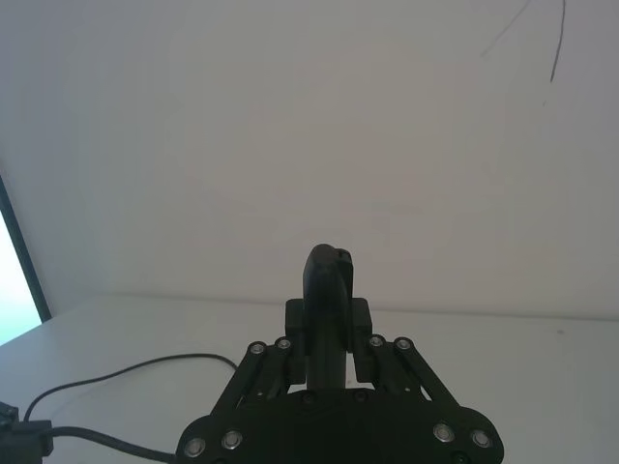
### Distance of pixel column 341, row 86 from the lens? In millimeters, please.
About 509 mm

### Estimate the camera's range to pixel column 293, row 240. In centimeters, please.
About 61.1 cm

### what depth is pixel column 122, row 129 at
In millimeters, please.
About 616 mm

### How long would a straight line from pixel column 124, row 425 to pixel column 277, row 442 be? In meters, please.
About 0.398 m

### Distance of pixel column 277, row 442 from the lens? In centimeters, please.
About 9.5 cm

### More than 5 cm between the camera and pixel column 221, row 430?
Yes

